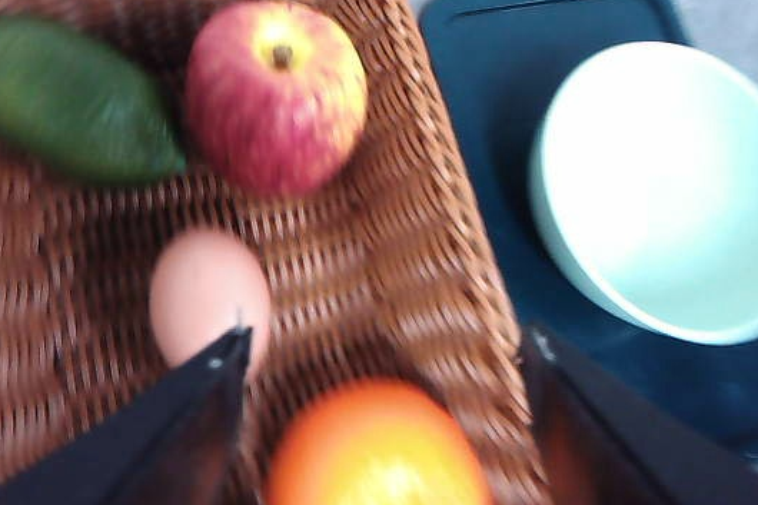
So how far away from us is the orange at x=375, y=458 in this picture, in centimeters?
21.6 cm, roughly.
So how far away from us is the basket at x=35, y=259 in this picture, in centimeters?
25.5 cm, roughly.
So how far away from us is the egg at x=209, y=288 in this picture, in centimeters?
23.7 cm, roughly.
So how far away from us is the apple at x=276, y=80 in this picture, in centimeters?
23.2 cm, roughly.
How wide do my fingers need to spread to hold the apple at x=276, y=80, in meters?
It measures about 0.067 m.
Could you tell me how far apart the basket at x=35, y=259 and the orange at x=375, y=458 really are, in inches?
Roughly 6.0 in in a straight line.
